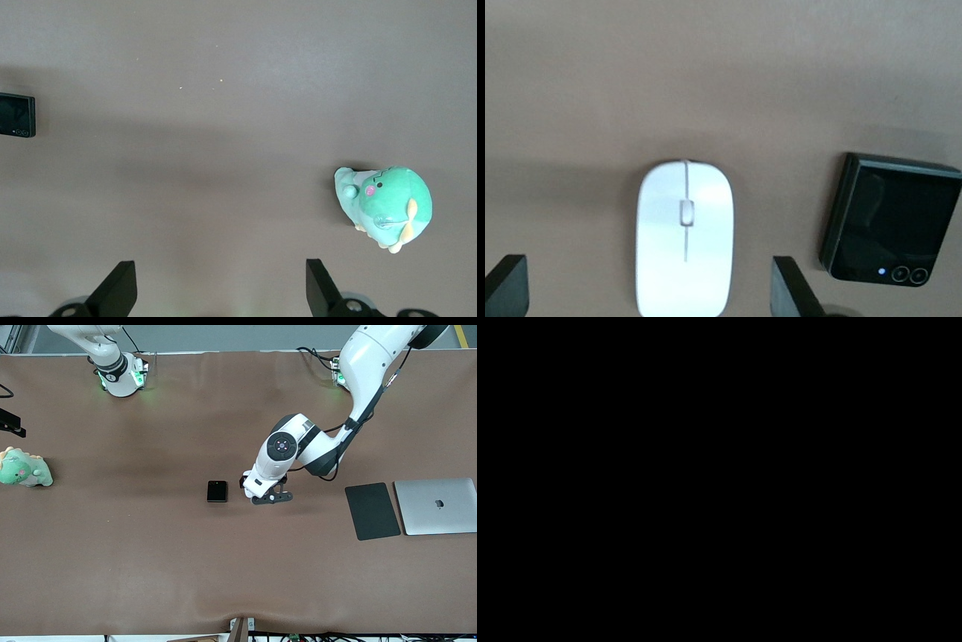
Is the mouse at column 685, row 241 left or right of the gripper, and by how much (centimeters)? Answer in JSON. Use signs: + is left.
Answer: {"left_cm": -1.6}
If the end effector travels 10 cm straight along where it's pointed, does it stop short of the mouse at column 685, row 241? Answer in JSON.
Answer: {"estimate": false}
